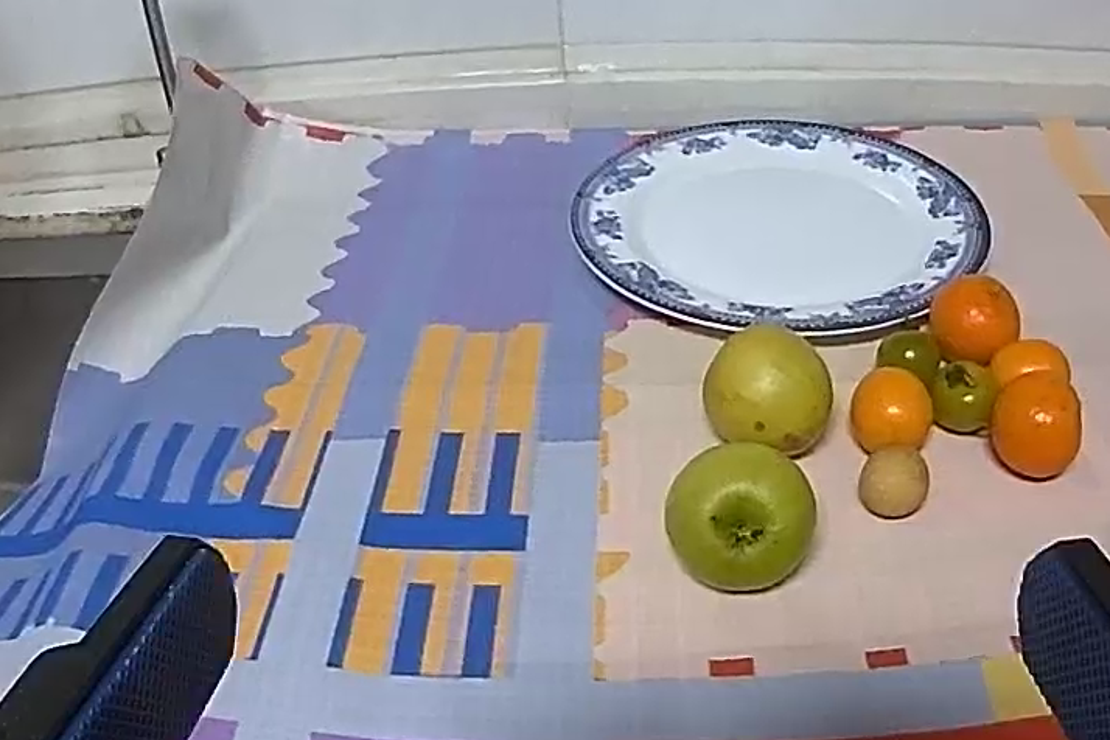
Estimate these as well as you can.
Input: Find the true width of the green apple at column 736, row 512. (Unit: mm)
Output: About 48 mm
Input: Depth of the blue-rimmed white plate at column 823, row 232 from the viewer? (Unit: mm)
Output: About 499 mm
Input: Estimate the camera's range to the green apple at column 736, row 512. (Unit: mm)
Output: About 294 mm
